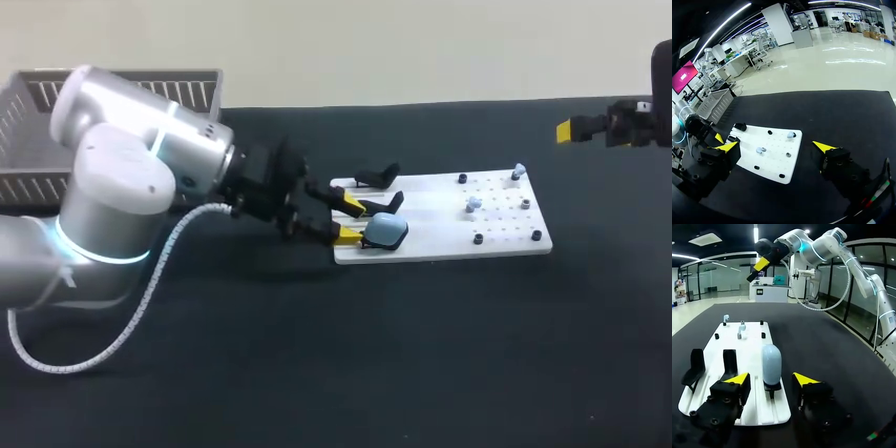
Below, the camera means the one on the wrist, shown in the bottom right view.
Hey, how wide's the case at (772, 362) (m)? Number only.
0.021
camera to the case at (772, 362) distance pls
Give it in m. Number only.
0.110
